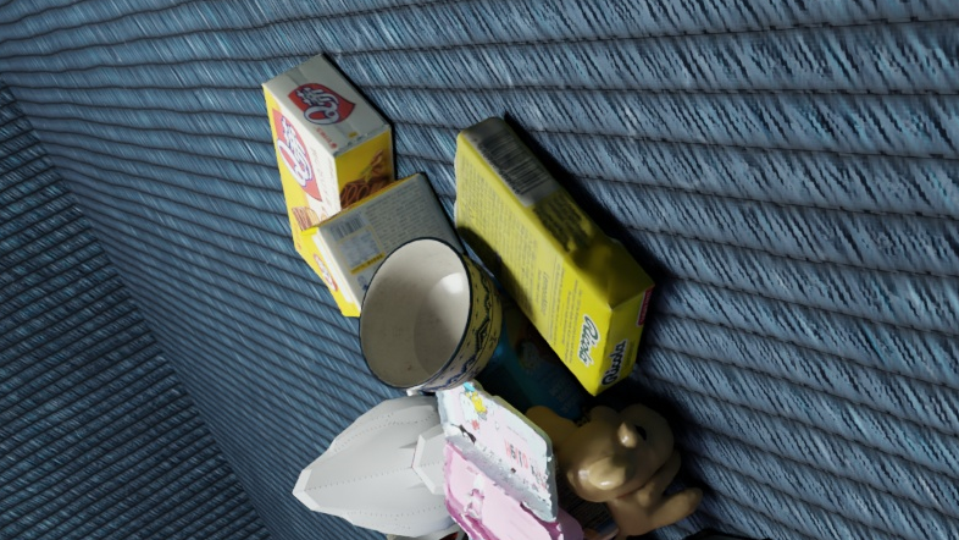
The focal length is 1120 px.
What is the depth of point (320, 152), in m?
1.002
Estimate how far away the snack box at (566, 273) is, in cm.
78.4
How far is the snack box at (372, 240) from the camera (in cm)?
94.7
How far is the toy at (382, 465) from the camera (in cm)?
110.3
